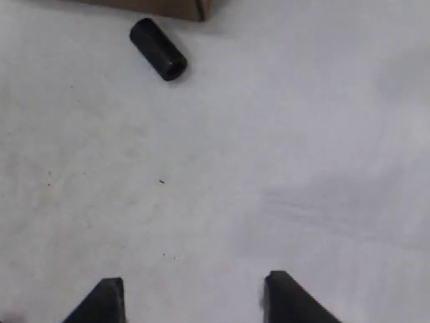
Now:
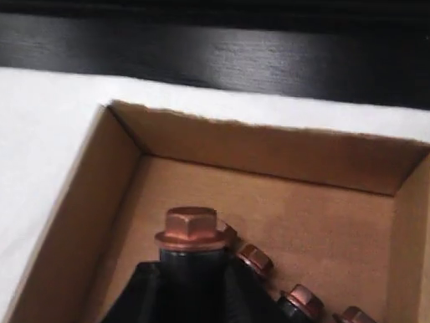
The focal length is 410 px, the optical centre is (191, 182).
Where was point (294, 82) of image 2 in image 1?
out of view
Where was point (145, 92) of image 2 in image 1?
out of view
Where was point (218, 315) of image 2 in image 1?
moved
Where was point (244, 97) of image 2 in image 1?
out of view
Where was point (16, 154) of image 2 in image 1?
out of view
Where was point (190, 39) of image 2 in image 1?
out of view
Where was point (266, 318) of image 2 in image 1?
on the gripper
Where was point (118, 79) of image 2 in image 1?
out of view
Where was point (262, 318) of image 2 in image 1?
on the gripper
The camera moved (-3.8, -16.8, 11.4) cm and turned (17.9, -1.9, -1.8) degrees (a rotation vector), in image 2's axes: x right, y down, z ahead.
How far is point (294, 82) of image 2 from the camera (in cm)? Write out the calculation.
Match in image 1: out of view, so can't triangulate
Estimated depth ≈ 28.1 cm
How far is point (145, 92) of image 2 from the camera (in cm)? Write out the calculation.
Match in image 1: out of view, so can't triangulate
Estimated depth ≈ 29.4 cm
